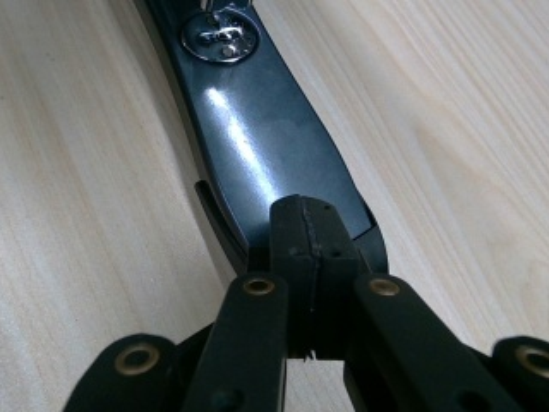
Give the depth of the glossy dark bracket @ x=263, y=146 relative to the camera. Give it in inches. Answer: 4.8 inches
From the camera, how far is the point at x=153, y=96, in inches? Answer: 5.2 inches
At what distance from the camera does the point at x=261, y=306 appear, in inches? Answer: 2.6 inches
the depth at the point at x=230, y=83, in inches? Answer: 5.0 inches
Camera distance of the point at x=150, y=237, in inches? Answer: 4.6 inches
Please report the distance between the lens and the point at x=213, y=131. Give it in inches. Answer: 4.7 inches
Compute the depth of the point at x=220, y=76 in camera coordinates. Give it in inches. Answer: 4.9 inches
